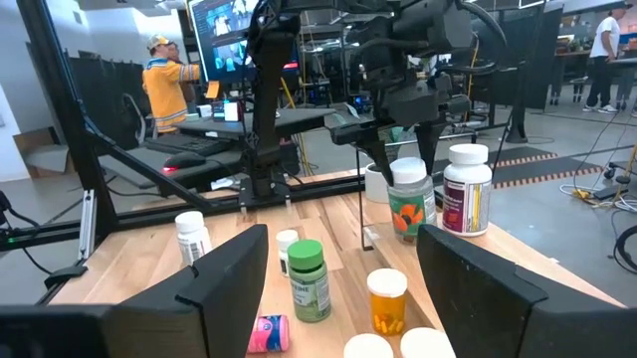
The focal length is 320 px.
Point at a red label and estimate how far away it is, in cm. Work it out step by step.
Position in the image: (466, 195)
Endpoints: (443, 205), (487, 207)
Apparent size = √((487 − 443)² + (207 − 205)²) = 44 px
True size ≈ 6.1 cm
Depth = focal length × true size ÷ apparent size = 320 × 6.1 ÷ 44 = 44.4 cm
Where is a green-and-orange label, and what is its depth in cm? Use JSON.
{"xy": [408, 211], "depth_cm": 44.7}
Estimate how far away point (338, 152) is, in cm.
367.9
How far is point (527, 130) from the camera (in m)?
4.224
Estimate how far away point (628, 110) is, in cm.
374.6
